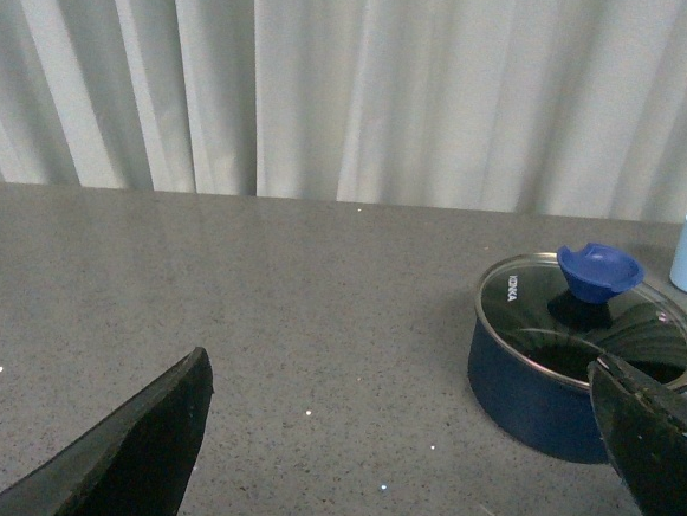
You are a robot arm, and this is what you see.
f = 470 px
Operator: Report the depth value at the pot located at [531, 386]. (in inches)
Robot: 12.9 inches
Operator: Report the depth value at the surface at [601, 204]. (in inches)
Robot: 27.7 inches
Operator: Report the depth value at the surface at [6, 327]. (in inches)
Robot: 19.0 inches
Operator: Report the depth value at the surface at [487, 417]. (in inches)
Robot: 15.1 inches
